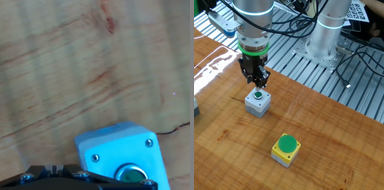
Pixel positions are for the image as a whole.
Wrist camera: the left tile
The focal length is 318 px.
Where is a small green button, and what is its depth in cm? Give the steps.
Position in the image: (133, 176)
Edges: (121, 176), (144, 176)
Size in pixels = 144 - 121 = 23 px
Real size ≈ 2.0 cm
Distance from the camera = focal length × real size / size in pixels = 318 × 2.0 / 23 = 27.7 cm
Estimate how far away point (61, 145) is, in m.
0.367
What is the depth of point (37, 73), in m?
0.361
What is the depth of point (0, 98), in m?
0.359
